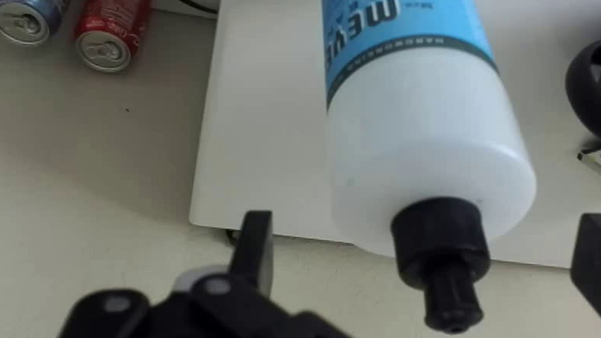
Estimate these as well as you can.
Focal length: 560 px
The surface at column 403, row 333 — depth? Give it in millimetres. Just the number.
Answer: 482
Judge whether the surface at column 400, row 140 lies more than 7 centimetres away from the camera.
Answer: yes
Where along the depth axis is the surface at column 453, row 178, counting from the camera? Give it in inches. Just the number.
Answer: 6.3
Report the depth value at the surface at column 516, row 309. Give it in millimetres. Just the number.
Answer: 523
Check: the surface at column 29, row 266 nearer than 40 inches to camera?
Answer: yes
